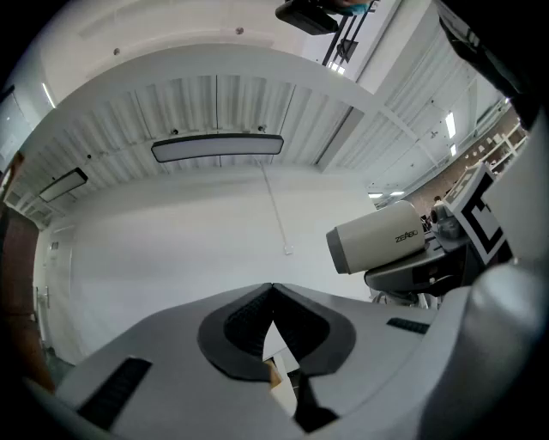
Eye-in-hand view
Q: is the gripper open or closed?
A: it's hard to tell from this view.
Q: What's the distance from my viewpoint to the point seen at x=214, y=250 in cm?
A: 115.3
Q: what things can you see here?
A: ceiling lights, a white wall, grey robot parts, a black and white marker
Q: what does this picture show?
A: a fisheye view of a white room with a ribbed ceiling and hanging lights, with grey and black robot parts in the foreground.
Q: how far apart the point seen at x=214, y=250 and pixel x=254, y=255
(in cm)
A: 38.3
